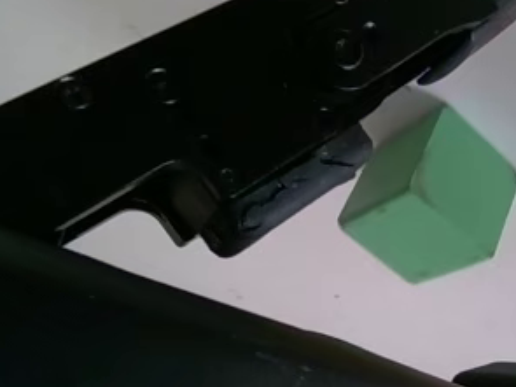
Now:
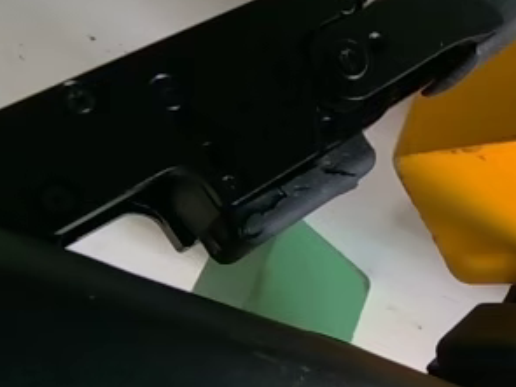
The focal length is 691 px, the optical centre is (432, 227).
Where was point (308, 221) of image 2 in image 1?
[463, 114]
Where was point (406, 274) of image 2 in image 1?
out of view
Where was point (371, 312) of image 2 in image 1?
out of view
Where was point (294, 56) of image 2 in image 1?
on the gripper
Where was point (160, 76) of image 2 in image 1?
on the gripper
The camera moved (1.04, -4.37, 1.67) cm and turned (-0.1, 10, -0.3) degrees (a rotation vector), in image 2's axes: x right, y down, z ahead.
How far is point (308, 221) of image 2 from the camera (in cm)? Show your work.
Same point in image 1: (463, 114)
Lens distortion: small
Without the rotation = (463, 114) rotated by (0.1, -10, 0.3) degrees = (342, 112)
Disparity in y = 112 − 221 = -109 px
Pixels from centre = 112 − 227 = -115 px
Depth = (focal length × move down − pixels from centre × move ahead) / disparity = (691 × (-4.37) − (-115) × 1.67) / (-109) = (-3019.67 − (-192.05)) / (-109) = -2827.62 / (-109) = 25.9 cm
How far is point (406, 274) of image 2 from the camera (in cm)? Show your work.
Same point in image 1: out of view, so can't triangulate
Depth ≈ 26.8 cm
